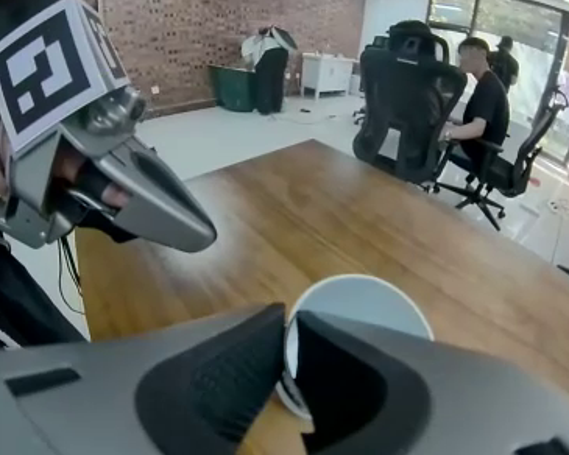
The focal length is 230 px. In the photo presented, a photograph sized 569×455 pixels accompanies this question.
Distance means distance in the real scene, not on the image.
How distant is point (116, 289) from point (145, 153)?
0.643 feet

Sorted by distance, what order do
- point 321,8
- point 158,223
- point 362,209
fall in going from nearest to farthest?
point 158,223
point 362,209
point 321,8

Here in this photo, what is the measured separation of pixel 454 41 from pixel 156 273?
527.8 cm

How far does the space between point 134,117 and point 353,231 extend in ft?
1.074

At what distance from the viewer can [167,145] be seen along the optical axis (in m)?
2.187

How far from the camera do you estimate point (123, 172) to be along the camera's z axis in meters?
0.126

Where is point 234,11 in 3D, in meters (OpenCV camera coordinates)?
(-0.727, -2.952, 2.379)

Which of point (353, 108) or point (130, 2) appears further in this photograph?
point (353, 108)

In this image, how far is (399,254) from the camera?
0.336 m

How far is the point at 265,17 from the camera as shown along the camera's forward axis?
8.733 feet

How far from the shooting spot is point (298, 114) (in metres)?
3.048

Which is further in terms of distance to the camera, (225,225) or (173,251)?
(225,225)

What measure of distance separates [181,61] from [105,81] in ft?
11.195

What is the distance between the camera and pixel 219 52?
2.663 metres

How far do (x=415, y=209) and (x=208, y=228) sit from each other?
1.278ft

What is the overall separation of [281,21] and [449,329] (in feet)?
13.890

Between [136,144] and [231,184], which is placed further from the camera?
[231,184]

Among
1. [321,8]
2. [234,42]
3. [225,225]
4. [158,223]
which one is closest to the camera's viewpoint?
[158,223]

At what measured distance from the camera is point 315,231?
367mm

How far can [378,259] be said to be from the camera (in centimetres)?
33.0

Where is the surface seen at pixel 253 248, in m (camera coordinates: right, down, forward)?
(-0.044, 0.030, 0.337)

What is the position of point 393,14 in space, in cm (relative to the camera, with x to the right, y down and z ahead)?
(219.5, -410.2, 318.6)

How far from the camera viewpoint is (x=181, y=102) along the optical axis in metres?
2.831
